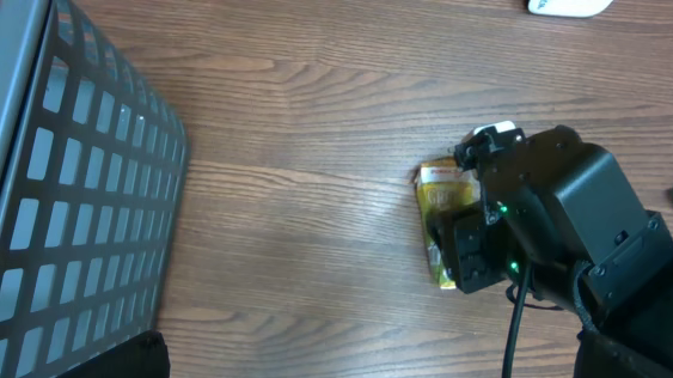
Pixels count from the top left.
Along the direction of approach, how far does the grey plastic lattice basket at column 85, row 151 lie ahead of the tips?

Approximately 15.3cm.

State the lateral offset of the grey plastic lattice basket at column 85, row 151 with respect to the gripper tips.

Left: 16.7cm.

